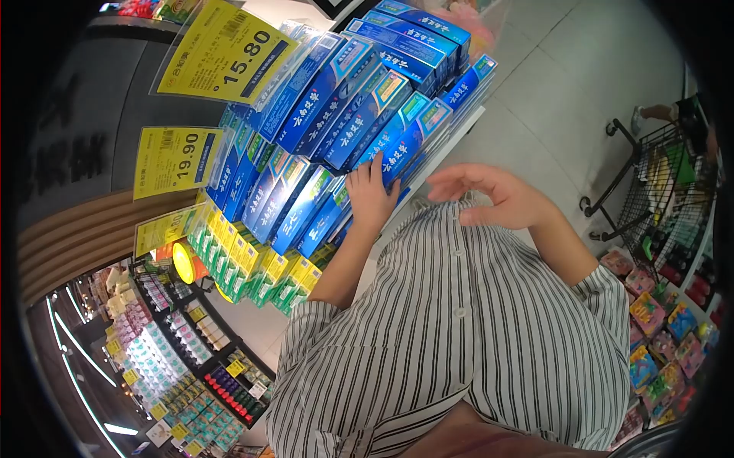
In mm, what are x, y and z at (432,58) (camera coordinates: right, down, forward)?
(103, -331, 324)

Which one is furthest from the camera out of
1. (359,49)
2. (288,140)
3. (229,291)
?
(229,291)

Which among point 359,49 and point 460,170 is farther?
point 359,49

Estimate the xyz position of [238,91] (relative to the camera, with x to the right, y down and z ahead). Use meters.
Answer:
(-0.223, -0.241, 0.276)

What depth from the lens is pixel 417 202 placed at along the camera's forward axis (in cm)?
123.2

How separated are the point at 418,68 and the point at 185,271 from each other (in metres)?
0.834

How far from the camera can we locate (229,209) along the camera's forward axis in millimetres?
454

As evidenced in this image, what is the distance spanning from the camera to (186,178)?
35.7 centimetres

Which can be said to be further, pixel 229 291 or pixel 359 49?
pixel 229 291

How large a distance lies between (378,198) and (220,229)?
39.7 cm

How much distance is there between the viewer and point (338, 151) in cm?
42.2

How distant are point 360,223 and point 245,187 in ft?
0.871

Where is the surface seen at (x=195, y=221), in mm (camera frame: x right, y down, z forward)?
(-489, -50, 496)

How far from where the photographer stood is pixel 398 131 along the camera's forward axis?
1.438 feet

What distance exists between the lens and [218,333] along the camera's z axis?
6.998 ft

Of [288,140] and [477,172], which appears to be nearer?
[477,172]

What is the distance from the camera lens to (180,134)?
0.282 metres

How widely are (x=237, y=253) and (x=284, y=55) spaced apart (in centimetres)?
44.0

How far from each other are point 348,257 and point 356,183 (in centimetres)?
13.9

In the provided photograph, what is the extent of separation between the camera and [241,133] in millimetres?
388

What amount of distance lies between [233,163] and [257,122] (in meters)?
0.125

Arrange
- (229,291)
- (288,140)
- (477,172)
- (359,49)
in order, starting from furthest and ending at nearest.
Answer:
(229,291) → (288,140) → (359,49) → (477,172)

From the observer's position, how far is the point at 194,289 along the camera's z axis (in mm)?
2093
